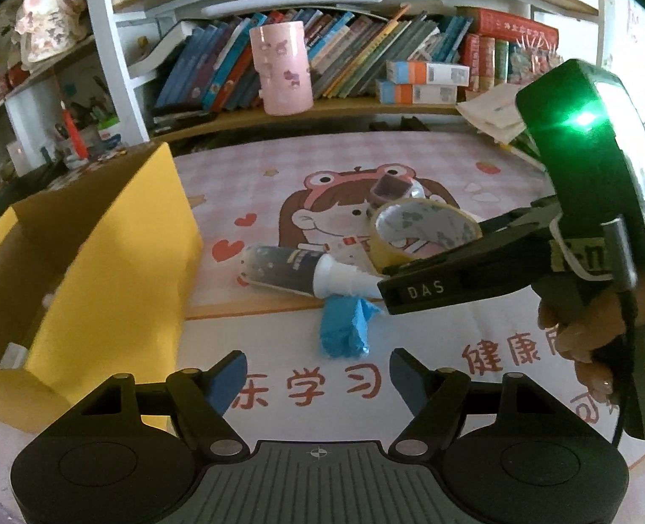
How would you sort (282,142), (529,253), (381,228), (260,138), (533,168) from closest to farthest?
(529,253), (381,228), (533,168), (282,142), (260,138)

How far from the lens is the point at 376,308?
0.691 ft

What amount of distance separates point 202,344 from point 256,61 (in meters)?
0.441

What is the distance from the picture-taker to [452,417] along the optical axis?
0.067 m

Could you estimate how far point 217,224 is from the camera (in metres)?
0.332

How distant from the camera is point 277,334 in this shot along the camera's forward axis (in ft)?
0.729

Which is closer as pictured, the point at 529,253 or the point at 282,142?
the point at 529,253

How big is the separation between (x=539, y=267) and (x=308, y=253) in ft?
0.497

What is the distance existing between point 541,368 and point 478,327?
6.0 cm

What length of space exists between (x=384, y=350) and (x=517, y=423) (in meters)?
0.148

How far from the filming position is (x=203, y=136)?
58.9 centimetres

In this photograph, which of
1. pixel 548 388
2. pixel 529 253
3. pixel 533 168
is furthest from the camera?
pixel 533 168

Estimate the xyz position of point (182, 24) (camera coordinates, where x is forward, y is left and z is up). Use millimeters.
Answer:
(390, 240, 417)

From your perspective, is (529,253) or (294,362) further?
(294,362)

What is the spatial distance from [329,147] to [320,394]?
0.372 meters

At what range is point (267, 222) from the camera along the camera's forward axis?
324 millimetres

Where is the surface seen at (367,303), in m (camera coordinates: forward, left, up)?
(0.207, -0.030, -0.028)

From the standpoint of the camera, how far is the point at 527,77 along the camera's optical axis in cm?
43.2

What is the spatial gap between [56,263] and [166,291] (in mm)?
225

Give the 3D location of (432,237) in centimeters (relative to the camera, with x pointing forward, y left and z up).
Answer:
(26.9, -9.8, 2.3)

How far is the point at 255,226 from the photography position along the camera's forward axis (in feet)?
1.058

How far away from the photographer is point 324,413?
6.91 inches

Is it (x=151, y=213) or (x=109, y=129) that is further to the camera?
(x=109, y=129)
